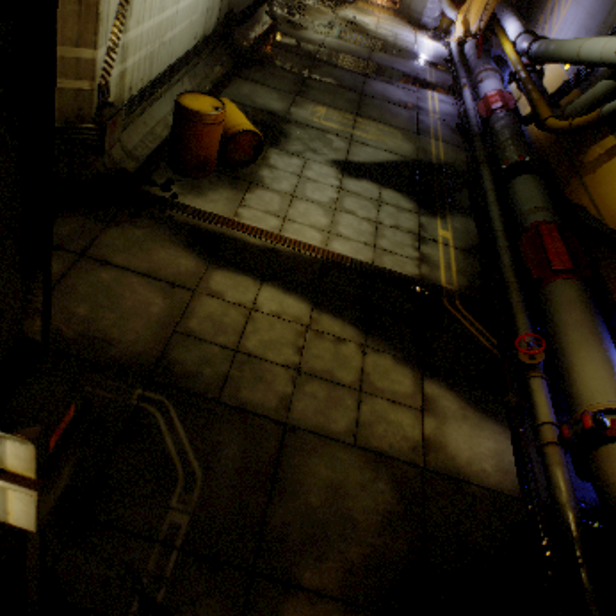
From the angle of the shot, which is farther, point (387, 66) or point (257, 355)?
point (387, 66)

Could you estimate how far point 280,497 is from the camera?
5564mm

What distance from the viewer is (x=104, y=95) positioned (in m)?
7.47

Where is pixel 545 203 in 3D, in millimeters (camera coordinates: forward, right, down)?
(10068, 4223, -1907)

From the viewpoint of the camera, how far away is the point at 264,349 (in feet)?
22.4

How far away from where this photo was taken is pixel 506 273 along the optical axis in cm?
901

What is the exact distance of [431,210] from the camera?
1042 cm

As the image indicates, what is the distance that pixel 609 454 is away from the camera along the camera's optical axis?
621 centimetres

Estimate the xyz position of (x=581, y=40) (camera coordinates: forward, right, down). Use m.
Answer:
(9.79, 4.93, -4.86)

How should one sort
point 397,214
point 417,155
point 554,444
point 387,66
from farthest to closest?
point 387,66
point 417,155
point 397,214
point 554,444

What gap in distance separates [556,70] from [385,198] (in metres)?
7.18

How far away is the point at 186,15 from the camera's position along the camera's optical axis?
9740mm

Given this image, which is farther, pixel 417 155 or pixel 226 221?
pixel 417 155

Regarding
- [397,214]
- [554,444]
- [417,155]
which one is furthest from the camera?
[417,155]

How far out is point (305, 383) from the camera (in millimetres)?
6622

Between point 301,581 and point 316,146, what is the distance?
815 cm

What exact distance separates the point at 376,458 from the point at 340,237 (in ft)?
12.6

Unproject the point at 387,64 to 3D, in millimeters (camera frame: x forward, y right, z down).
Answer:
(16510, 2409, -7443)

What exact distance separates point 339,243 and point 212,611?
5429 millimetres

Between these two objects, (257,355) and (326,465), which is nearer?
(326,465)

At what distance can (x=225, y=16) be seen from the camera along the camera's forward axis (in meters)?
12.4

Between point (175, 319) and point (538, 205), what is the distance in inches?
267

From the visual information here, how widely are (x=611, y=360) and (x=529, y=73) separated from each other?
27.7 ft
